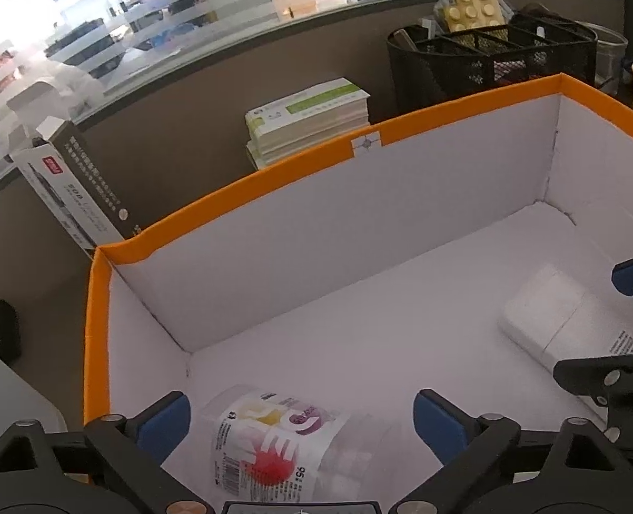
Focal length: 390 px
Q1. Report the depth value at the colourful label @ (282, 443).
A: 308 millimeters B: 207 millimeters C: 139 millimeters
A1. C

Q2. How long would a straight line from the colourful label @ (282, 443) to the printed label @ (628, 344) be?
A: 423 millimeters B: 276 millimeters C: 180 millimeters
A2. C

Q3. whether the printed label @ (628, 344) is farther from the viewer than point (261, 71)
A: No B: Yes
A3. A

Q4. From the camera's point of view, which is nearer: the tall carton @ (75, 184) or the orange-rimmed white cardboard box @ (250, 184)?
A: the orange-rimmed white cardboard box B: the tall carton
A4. A

